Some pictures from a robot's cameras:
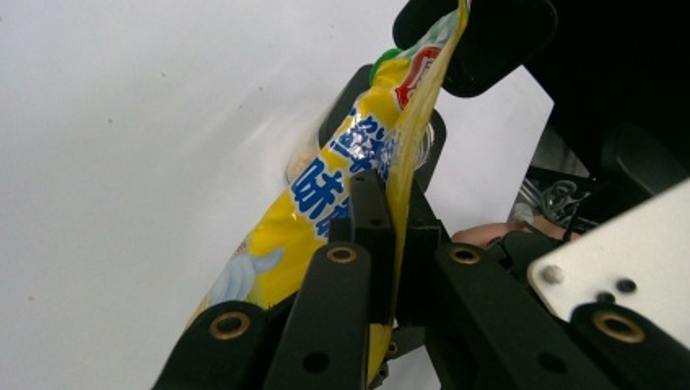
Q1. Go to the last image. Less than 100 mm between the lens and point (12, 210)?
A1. Nope.

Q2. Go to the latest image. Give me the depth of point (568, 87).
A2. 1152 mm.

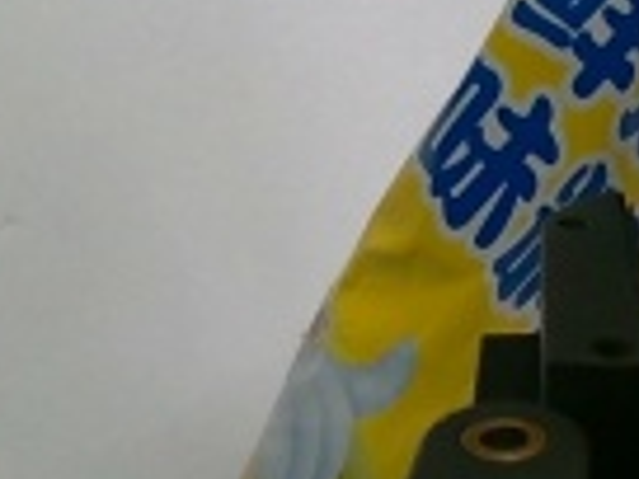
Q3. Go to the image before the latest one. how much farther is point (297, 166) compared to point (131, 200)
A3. 54 mm.

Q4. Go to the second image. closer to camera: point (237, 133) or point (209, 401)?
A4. Point (209, 401).

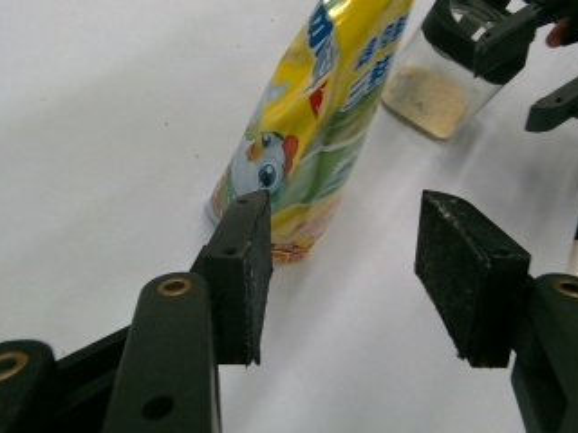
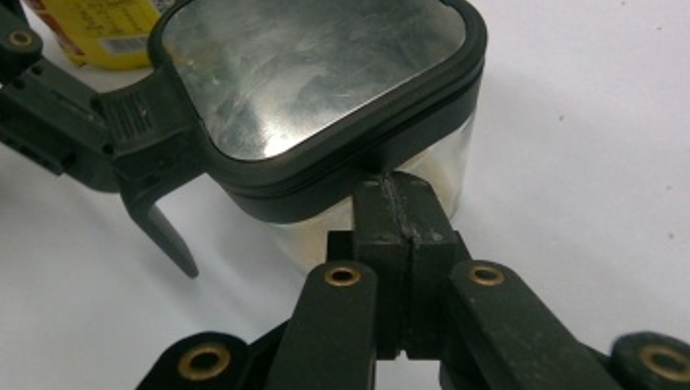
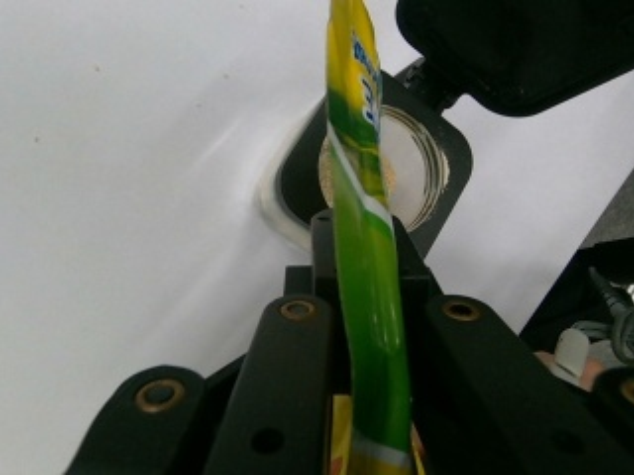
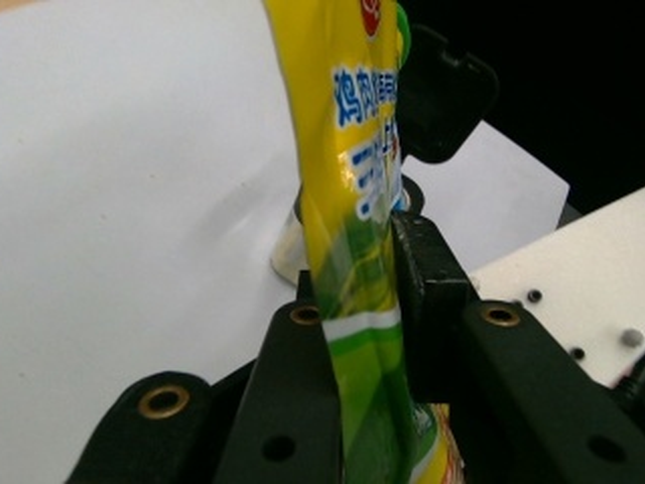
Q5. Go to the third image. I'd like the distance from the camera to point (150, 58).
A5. 268 mm.

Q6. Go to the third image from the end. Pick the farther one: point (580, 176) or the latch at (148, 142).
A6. Point (580, 176).

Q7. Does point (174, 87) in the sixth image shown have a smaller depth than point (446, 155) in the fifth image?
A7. Nope.

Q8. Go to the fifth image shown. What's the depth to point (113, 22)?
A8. 227 mm.

